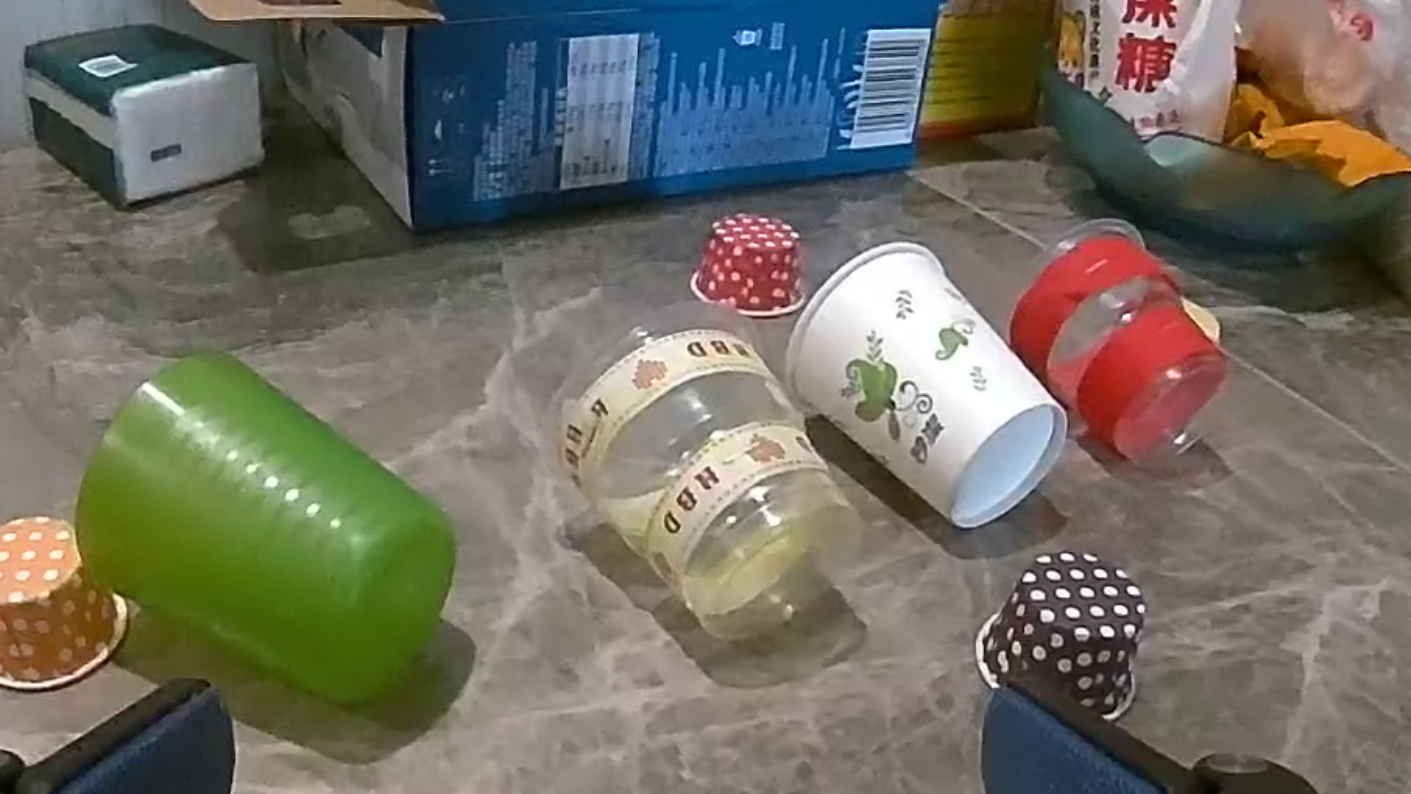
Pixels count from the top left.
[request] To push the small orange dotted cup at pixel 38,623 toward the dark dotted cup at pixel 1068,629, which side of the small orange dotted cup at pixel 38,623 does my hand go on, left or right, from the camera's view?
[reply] left
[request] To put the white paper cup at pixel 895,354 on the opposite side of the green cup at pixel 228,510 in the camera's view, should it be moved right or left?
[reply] left
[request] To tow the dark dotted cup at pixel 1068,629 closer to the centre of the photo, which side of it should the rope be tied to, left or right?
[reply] left
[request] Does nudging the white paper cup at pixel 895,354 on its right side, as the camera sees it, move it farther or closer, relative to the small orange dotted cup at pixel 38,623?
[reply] closer
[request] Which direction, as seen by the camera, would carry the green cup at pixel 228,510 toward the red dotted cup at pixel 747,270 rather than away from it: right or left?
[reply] right
